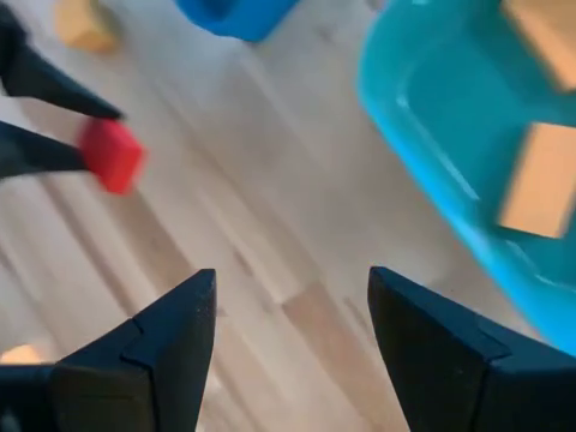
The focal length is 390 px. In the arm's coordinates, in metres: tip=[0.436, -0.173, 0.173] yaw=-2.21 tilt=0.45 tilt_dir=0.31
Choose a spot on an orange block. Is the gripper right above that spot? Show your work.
Orange block: pixel (559, 151)
Where the gripper would land: (367, 221)
Gap right in the picture ≈ 0.104 m
Gap up in the picture ≈ 0.046 m
Picture right, in the arm's axes = (cos(yaw), sin(yaw)) = (cos(-2.21), sin(-2.21)) = (-0.597, -0.803)
Picture up, in the arm's axes = (-sin(yaw), cos(yaw)) = (0.803, -0.597)
Move = gap right × picture right + gap up × picture up = 0.104 × (-0.597, -0.803) + 0.046 × (0.803, -0.597) = (-0.025, -0.111) m
Goal = tip + move = (0.436, -0.173) + (-0.025, -0.111) = (0.411, -0.284) m
Length of the move = √((-0.025)² + (-0.111)²) = 0.114 m
Lined up (within 0.02 m)? 0.114 ≥ 0.02, so no
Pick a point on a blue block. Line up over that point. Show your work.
Blue block: pixel (245, 19)
Where the gripper would land: (367, 221)
Gap right in the picture ≈ -0.070 m
Gap up in the picture ≈ 0.126 m
Picture right, in the arm's axes = (cos(yaw), sin(yaw)) = (cos(-2.21), sin(-2.21)) = (-0.597, -0.803)
Picture up, in the arm's axes = (-sin(yaw), cos(yaw)) = (0.803, -0.597)
Move = gap right × picture right + gap up × picture up = -0.070 × (-0.597, -0.803) + 0.126 × (0.803, -0.597) = (0.143, -0.019) m
Goal = tip + move = (0.436, -0.173) + (0.143, -0.019) = (0.579, -0.192) m
Length of the move = √(0.143² + (-0.019)²) = 0.144 m
Lined up to begin with (within 0.02 m)? 0.144 ≥ 0.02, so no
